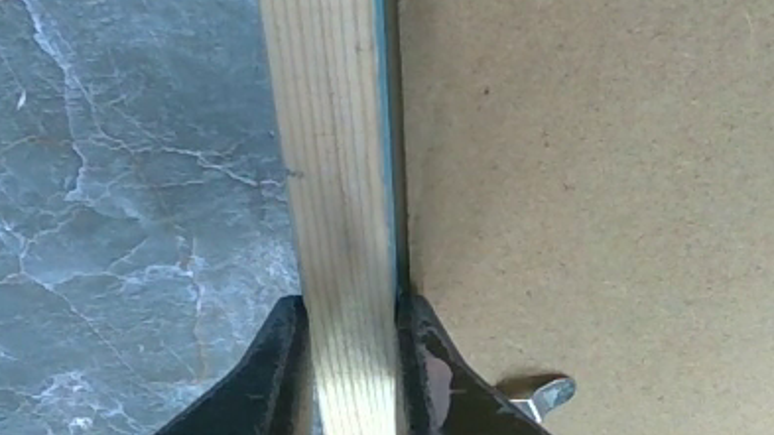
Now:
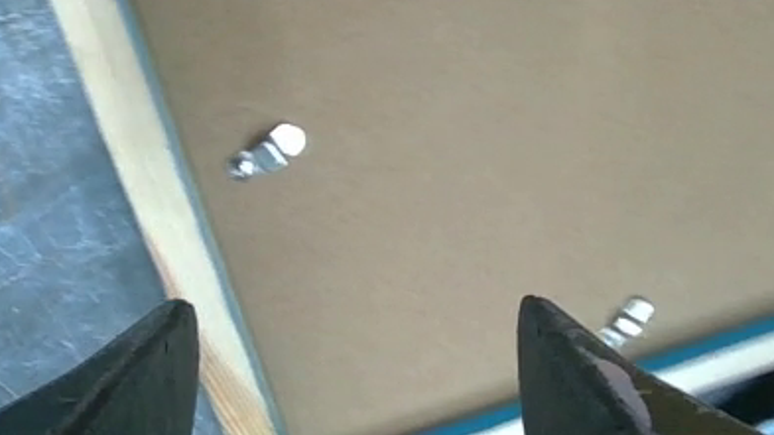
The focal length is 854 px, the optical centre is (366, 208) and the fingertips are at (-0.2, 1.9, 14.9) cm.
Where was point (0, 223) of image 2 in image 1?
[189, 382]
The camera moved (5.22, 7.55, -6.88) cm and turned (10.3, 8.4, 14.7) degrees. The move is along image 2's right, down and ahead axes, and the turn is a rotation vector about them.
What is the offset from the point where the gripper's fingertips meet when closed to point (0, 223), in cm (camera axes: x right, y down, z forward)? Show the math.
Match in image 1: (189, 382)
Lens distortion: small
Corrected for the turn = (189, 382) rotated by (-10.3, -8.4, -14.7) degrees = (116, 621)
Parallax in y = 621 - 223 = 398 px
Pixels from centre = 621 - 208 = 413 px
Depth = (focal length · move down - pixels from centre · move ahead) / parallax = (854 · 7.55 - 413 · (-6.88)) / 398 = (6447.7 - (-2841.44)) / 398 = 9289.14 / 398 = 23.3 cm
Right of the camera = (x - centre x) · depth / focal length = (0 - 366) · 23.3 / 854 = -10.0 cm
Down from the camera = (y - centre y) · depth / focal length = (223 - 208) · 23.3 / 854 = 0.4 cm
Offset = (right, down, depth) - fingertips = (-10.0, 0.4, 23.3) - (-0.2, 1.9, 14.9) = (-9.8, -1.5, 8.4) cm
Between the fingers? no
